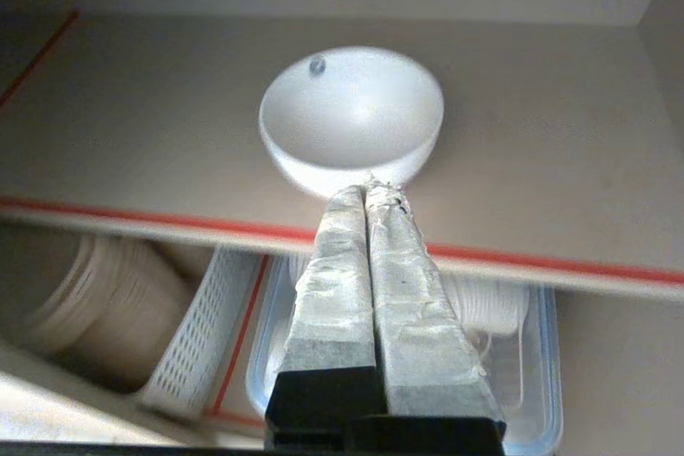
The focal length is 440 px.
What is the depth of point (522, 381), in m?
0.422
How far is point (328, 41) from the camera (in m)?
0.430
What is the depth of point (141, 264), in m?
0.483
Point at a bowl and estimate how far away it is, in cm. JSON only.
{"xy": [351, 104], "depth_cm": 34.5}
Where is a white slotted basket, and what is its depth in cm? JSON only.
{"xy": [174, 392], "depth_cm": 49.8}
